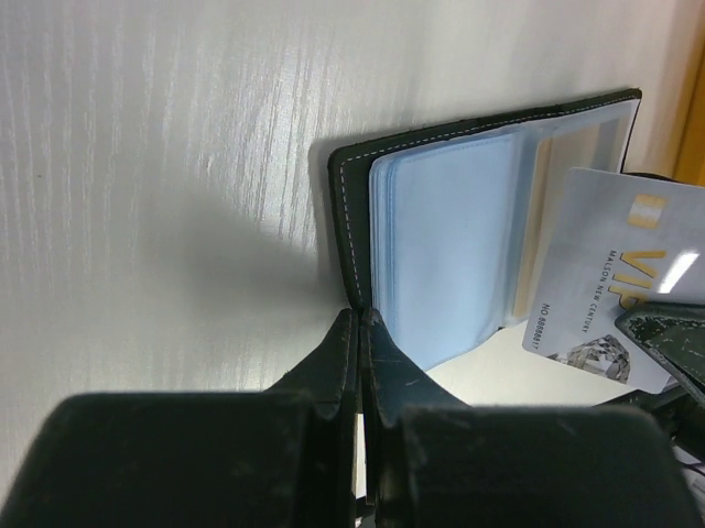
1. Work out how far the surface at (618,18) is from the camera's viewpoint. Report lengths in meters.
0.166 meters
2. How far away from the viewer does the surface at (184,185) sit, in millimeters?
108 millimeters
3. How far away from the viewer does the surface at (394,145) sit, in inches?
5.1 inches
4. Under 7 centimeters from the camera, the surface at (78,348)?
nope
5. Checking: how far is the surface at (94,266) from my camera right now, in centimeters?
10.5 centimeters
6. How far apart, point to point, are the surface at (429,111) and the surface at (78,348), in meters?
0.122 meters
